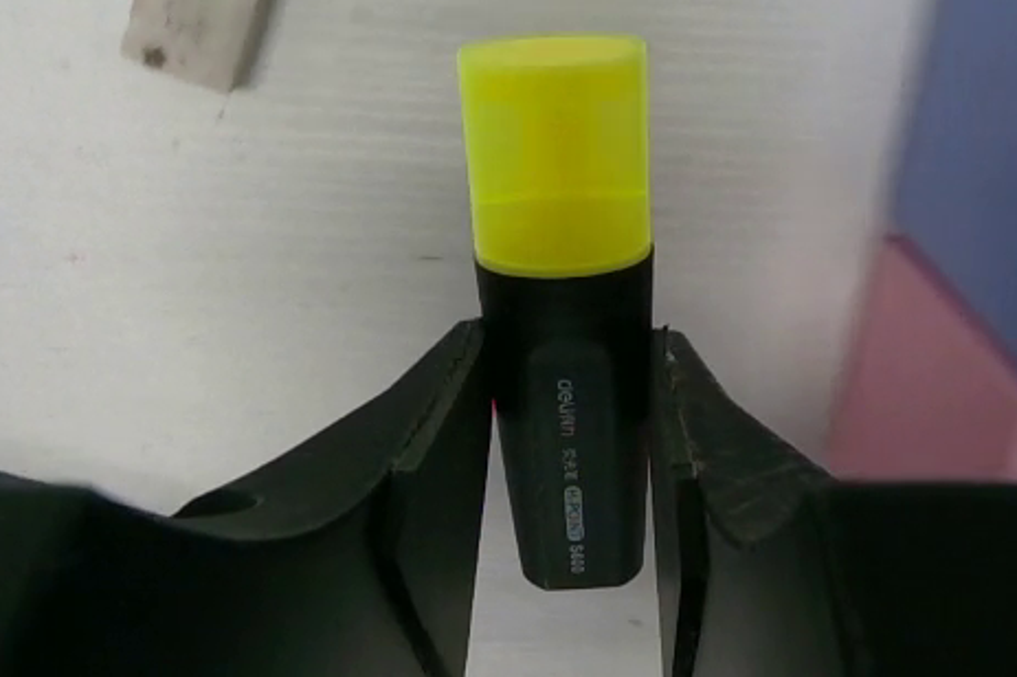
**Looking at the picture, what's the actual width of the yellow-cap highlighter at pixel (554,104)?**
2.6 cm

